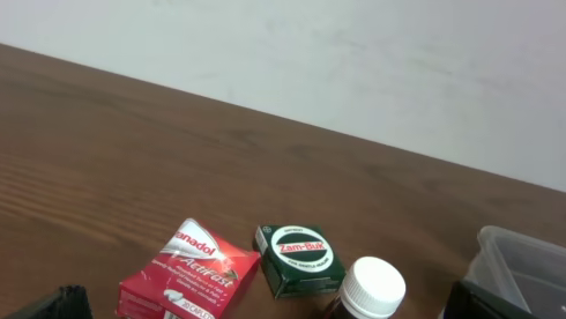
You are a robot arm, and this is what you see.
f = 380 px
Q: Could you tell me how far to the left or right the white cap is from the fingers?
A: right 2.3 inches
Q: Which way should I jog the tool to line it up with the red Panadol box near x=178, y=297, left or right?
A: left
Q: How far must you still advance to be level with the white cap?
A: 3.0 inches
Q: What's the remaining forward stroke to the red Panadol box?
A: 4.6 inches
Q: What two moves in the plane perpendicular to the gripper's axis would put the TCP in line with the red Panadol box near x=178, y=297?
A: left 2.1 inches, down 4.6 inches
